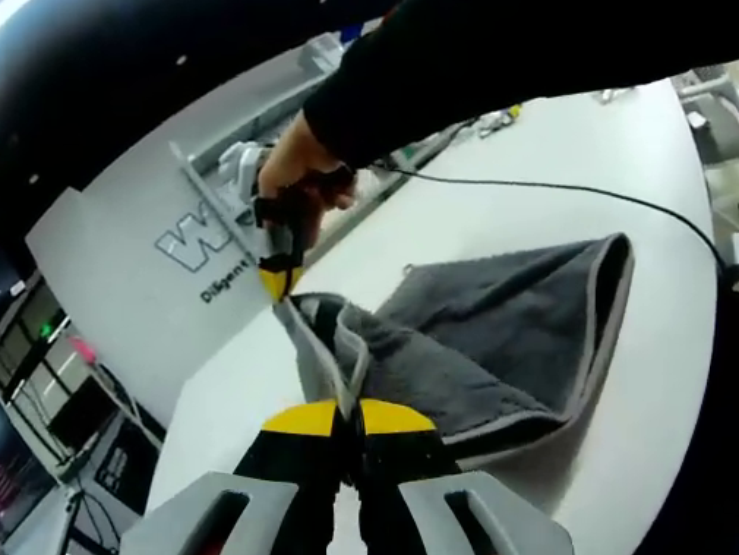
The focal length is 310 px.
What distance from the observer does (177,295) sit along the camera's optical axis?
236.3cm

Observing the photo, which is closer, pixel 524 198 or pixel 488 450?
pixel 488 450

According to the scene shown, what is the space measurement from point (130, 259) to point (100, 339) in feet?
2.58

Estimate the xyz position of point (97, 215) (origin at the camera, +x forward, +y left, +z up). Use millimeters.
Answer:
(1967, 2456, 531)

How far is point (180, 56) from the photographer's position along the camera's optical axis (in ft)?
5.82

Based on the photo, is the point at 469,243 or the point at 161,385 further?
the point at 161,385

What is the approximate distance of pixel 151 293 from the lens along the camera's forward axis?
88.09 inches

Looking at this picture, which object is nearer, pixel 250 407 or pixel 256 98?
pixel 250 407

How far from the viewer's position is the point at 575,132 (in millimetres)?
492

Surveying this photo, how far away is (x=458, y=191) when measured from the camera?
72.0 centimetres

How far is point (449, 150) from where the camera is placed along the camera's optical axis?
1394 millimetres

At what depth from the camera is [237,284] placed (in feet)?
8.62

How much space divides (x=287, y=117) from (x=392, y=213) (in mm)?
2388

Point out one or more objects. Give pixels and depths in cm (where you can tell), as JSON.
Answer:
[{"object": "black cable", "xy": [558, 186]}, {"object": "white bench", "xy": [529, 176], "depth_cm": 49.8}, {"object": "grey towel", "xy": [499, 337], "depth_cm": 25.3}]

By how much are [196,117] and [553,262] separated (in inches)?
128.77

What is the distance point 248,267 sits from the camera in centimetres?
267.7

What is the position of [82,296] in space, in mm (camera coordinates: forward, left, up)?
(1849, 2499, -211)

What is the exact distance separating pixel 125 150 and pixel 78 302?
4.965 ft
